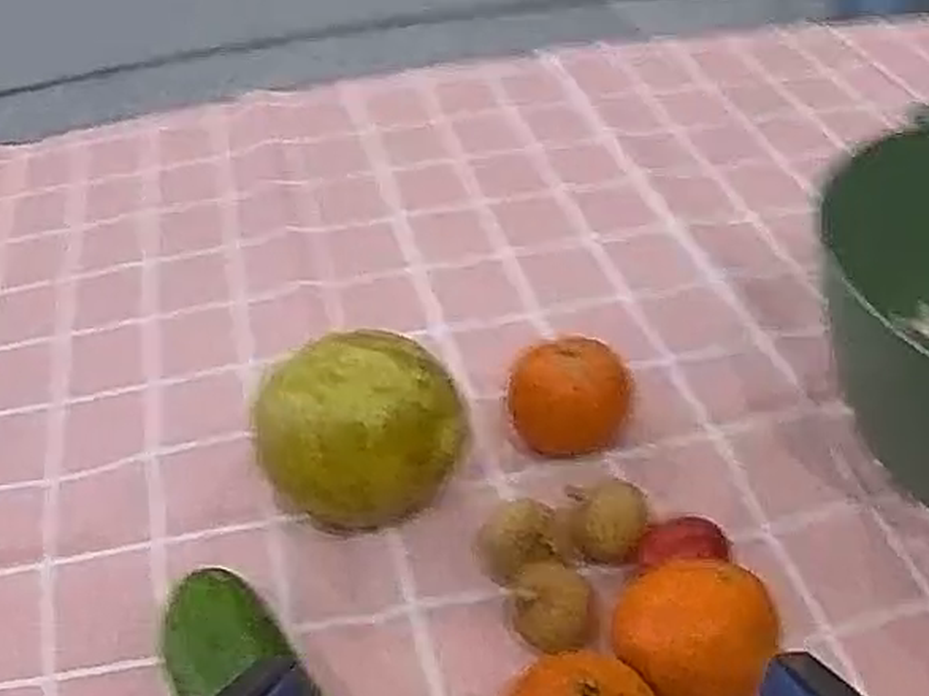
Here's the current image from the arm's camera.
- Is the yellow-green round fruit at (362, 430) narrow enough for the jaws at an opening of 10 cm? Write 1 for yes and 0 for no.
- 1
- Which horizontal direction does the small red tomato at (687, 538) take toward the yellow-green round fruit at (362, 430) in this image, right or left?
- Left.
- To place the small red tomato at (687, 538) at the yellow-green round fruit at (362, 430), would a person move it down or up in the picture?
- Up.
